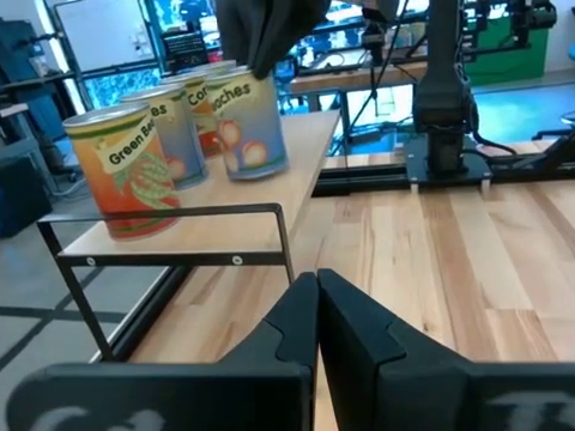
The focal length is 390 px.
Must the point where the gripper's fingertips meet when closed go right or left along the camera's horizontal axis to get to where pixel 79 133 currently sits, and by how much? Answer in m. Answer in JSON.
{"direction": "left", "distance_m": 0.159}

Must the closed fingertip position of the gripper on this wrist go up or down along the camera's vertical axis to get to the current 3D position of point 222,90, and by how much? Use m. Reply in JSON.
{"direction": "up", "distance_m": 0.130}

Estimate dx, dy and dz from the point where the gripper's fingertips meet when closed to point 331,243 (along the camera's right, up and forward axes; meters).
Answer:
(0.053, -0.019, 0.436)

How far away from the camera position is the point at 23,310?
6.396 feet

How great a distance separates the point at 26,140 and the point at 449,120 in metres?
3.536

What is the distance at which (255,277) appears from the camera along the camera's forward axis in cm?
50.0

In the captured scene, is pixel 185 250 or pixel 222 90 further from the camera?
pixel 222 90

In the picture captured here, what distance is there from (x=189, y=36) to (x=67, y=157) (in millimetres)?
1707

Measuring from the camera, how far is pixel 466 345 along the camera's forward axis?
35.7 centimetres

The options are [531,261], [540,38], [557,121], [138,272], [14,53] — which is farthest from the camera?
[540,38]

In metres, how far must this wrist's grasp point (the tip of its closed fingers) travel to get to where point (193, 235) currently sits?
0.217

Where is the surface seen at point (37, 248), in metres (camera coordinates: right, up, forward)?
(-1.700, -0.224, 2.576)

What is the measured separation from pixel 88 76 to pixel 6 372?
3.824 metres

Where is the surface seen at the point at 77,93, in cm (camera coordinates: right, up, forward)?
(-238.0, 137.5, 431.7)

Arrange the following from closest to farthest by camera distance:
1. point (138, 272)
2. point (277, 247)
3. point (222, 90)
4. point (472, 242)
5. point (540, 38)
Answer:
point (277, 247), point (222, 90), point (472, 242), point (138, 272), point (540, 38)

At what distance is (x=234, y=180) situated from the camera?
15.67 inches

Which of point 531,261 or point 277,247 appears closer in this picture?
point 277,247

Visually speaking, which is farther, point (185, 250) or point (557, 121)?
point (557, 121)

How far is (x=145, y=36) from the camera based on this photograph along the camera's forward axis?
423.7 cm

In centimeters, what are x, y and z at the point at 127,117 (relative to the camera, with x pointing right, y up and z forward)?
(-11.9, 7.2, 28.4)

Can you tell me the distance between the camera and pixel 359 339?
67 mm

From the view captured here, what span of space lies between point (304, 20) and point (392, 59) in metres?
1.685

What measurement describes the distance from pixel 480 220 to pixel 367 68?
1.460m

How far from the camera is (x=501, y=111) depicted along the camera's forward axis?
11.349 feet

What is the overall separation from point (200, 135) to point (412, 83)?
1.521m

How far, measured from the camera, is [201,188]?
0.395 meters

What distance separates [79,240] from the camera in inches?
13.10
